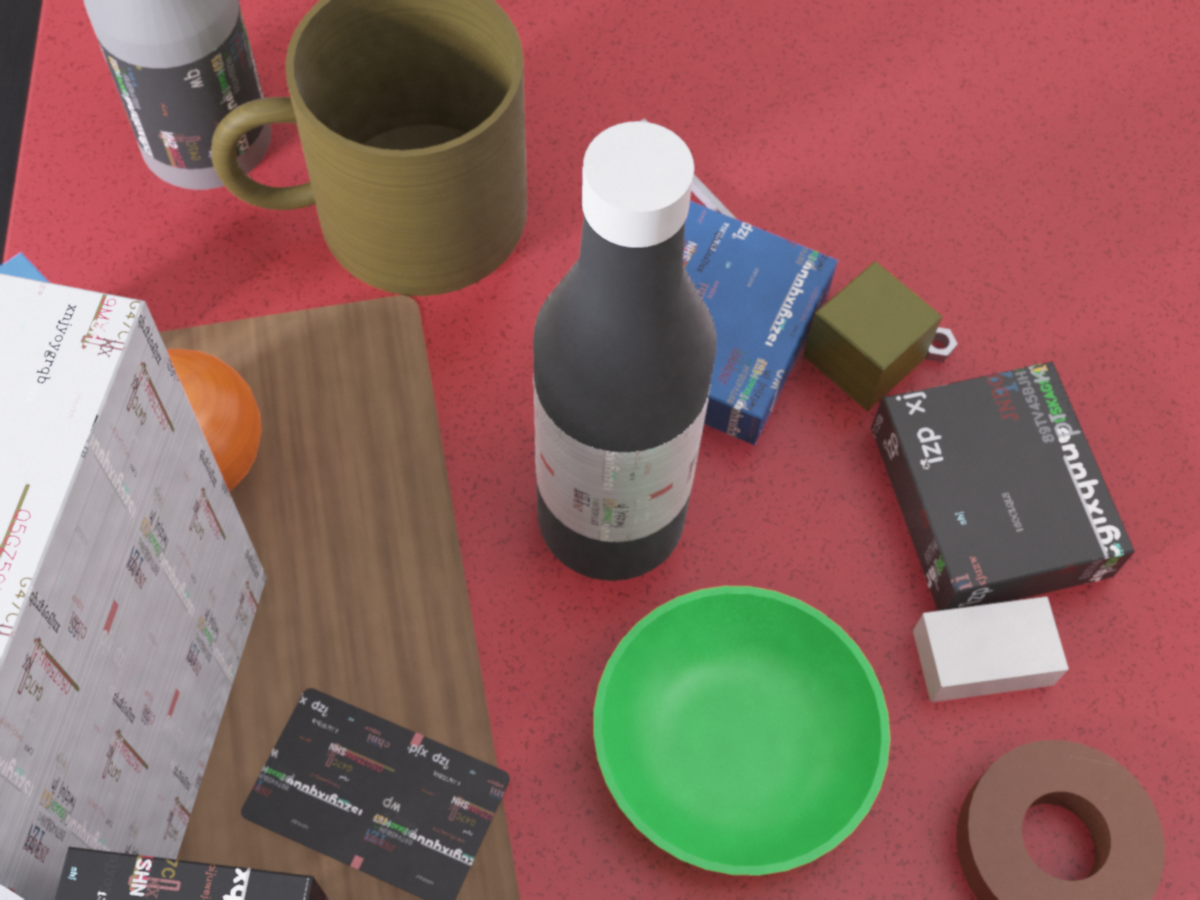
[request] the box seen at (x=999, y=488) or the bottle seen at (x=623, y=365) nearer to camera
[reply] Checking the box seen at (x=999, y=488) against the bottle seen at (x=623, y=365), the one with less depth is the bottle.
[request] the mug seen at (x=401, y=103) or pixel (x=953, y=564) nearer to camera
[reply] Checking the mug seen at (x=401, y=103) against pixel (x=953, y=564), the one with less depth is pixel (x=953, y=564).
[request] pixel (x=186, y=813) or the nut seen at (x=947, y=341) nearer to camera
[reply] Checking pixel (x=186, y=813) against the nut seen at (x=947, y=341), the one with less depth is pixel (x=186, y=813).
